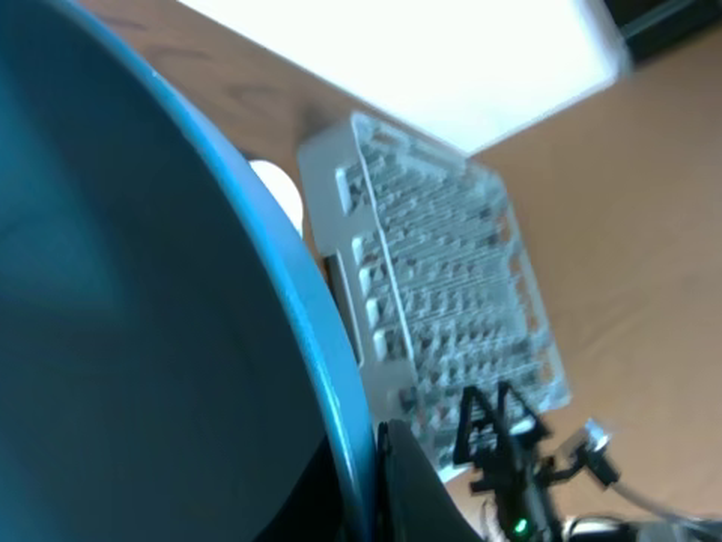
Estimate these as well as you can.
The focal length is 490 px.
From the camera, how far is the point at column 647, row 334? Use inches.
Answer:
36 in
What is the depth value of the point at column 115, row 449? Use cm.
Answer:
14 cm
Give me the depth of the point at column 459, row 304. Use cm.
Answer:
82 cm
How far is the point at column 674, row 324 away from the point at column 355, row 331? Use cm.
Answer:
66 cm
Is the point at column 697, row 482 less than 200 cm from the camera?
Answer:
yes
